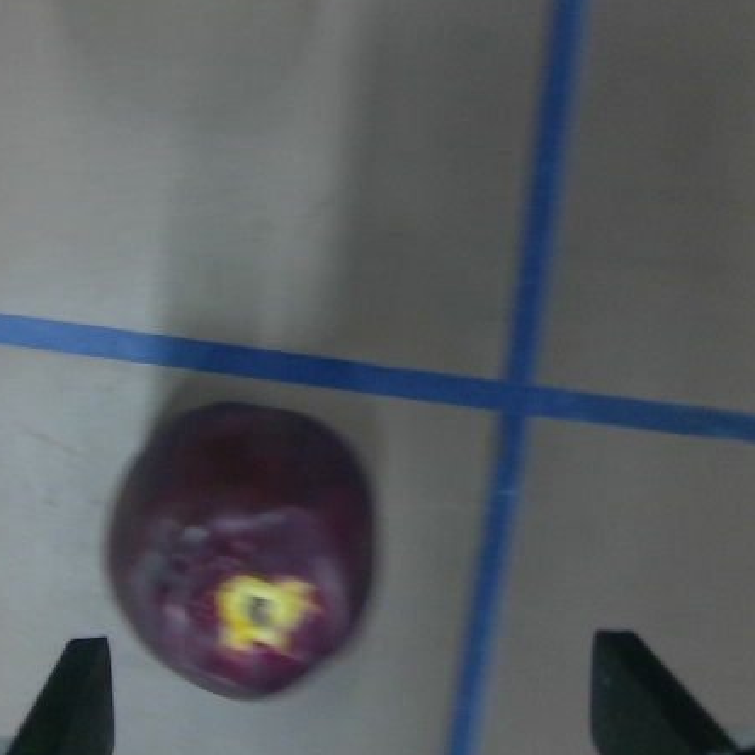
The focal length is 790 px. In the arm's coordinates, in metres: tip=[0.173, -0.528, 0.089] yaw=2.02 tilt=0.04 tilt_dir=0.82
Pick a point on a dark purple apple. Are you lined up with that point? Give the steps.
Dark purple apple: pixel (244, 527)
Where the gripper would land: (335, 584)
Error right in the picture ≈ -0.022 m
Error up in the picture ≈ 0.015 m
Picture right, in the arm's axes = (cos(yaw), sin(yaw)) = (cos(2.02), sin(2.02)) = (-0.434, 0.901)
Picture up, in the arm's axes = (-sin(yaw), cos(yaw)) = (-0.901, -0.434)
Move = error right · picture right + error up · picture up = -0.022 · (-0.434, 0.901) + 0.015 · (-0.901, -0.434) = (-0.004, -0.026) m
Goal = tip + move = (0.173, -0.528) + (-0.004, -0.026) = (0.169, -0.554) m
Length of the move = √((-0.004)² + (-0.026)²) = 0.026 m
Lined up (within 0.02 m)? 0.026 ≥ 0.02, so no
